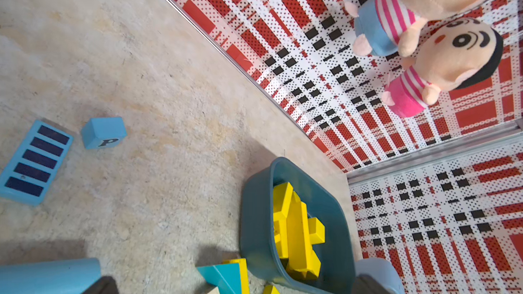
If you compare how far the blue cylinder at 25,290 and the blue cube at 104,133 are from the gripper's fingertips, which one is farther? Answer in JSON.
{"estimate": "blue cube"}
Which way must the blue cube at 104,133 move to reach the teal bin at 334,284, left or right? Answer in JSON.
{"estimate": "right"}
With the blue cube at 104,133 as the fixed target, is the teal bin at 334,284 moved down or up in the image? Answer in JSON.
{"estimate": "up"}
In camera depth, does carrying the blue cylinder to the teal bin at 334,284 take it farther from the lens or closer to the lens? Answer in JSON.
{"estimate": "farther"}
